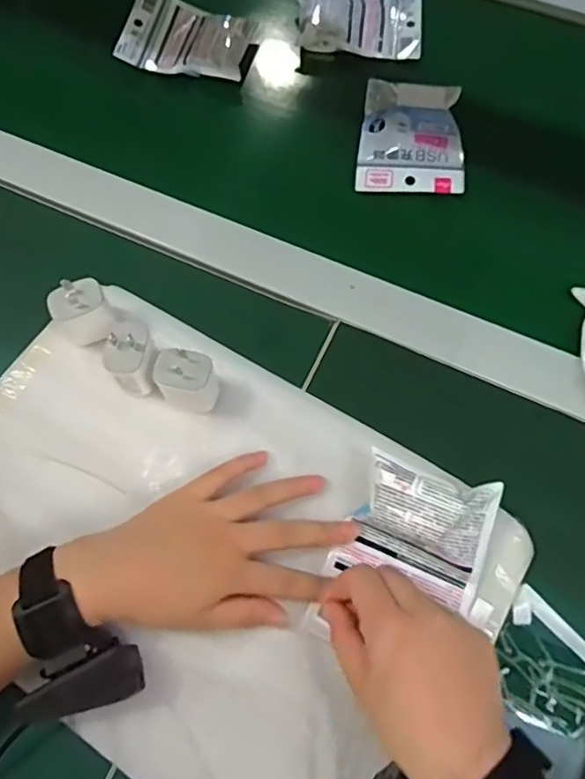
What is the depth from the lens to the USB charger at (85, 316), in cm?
46.6
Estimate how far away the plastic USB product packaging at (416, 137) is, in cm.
57.0
